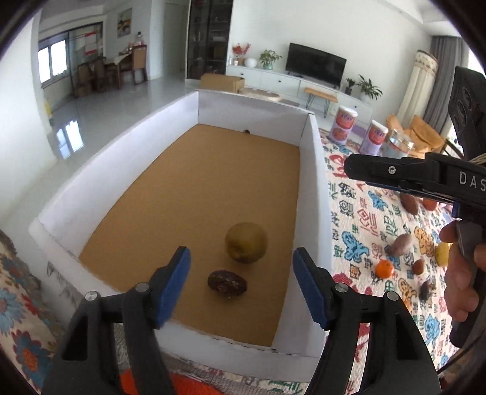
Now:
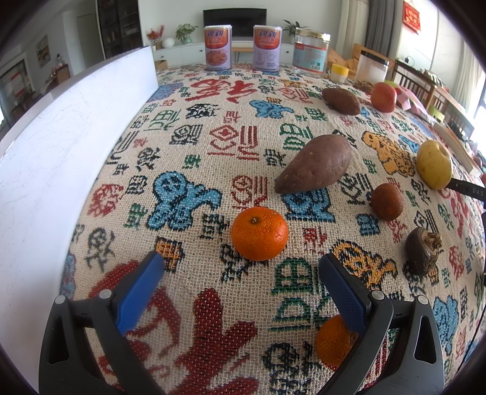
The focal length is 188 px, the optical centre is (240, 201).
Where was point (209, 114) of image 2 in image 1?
[352, 196]
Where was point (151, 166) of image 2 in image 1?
[336, 224]
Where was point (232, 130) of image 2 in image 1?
[366, 214]
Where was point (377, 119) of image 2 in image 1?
[423, 217]
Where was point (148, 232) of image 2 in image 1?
[346, 261]
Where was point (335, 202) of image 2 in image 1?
[401, 263]
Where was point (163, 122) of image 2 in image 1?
[329, 191]
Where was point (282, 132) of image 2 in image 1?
[384, 222]
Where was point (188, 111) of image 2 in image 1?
[340, 188]
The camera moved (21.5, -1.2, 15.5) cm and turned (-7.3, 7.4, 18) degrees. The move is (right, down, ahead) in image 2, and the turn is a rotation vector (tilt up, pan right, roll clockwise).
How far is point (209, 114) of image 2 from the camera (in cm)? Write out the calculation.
Match in image 1: (352, 196)
Lens distortion: too large to triangulate
Estimated depth: about 22.2 cm
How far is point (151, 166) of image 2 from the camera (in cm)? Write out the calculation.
Match in image 1: (336, 224)
Lens distortion: too large to triangulate
Estimated depth: about 16.5 cm
